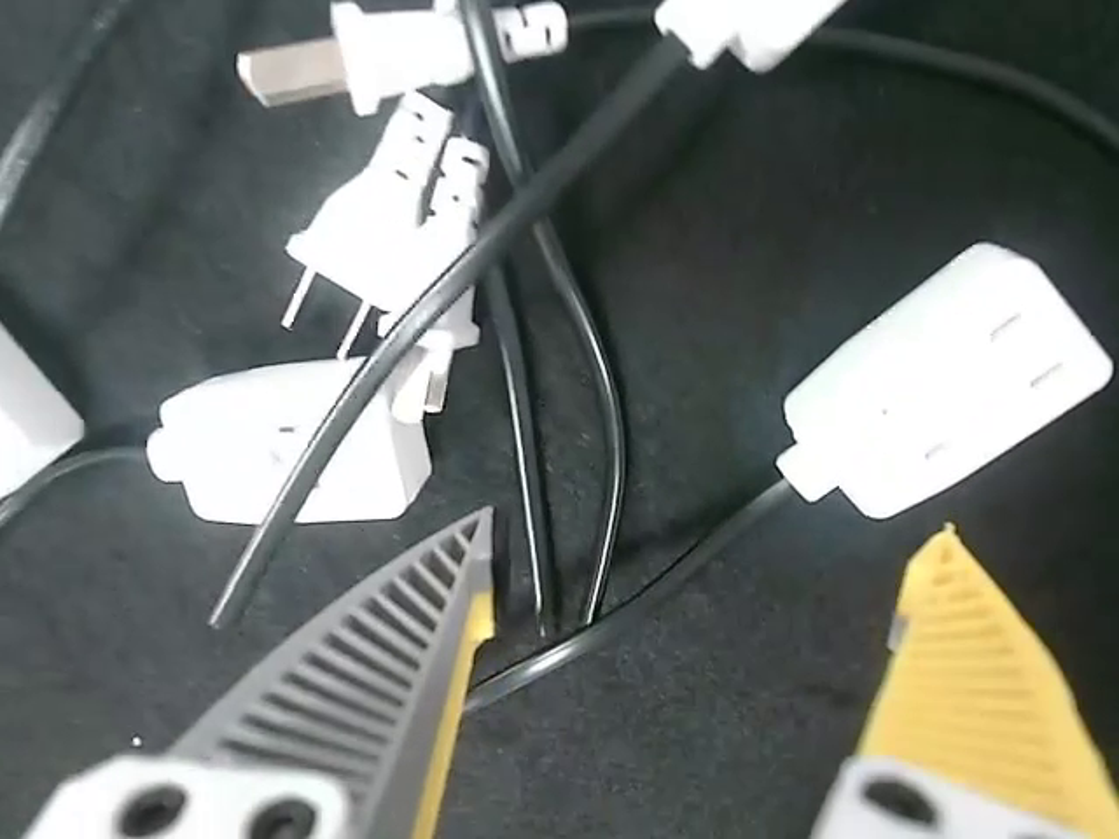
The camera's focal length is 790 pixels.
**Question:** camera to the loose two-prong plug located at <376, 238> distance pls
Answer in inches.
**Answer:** 5.8

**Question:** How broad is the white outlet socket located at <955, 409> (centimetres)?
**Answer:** 3.3

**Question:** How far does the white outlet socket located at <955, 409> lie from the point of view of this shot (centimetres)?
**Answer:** 14.3

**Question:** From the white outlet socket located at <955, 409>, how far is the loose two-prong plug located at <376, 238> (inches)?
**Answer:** 4.3

